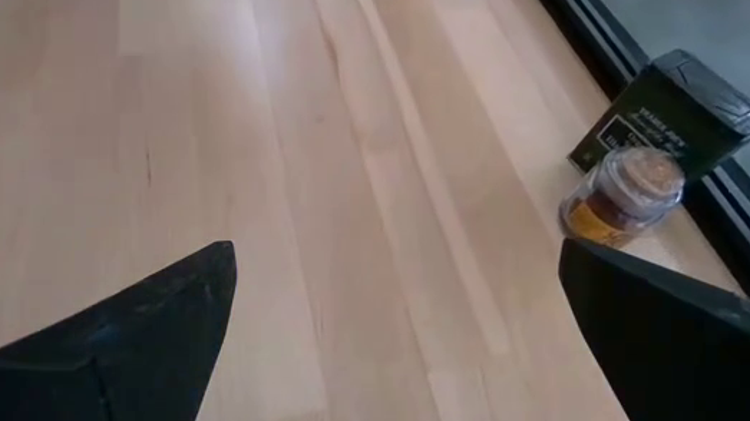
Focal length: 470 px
If you cropped rows off the top of the photo one at a time, which of the tan-topped jar located at column 623, row 195 or the dark block located at column 673, row 108 would disappear first? the dark block
In standard image coordinates, where y grows downward, which of the tan-topped jar located at column 623, row 195 or the dark block located at column 673, row 108 has the smaller y value? the dark block
Which gripper side, left or right, should face the dark block located at column 673, row 108 for a sideways push, as the camera sees it? right
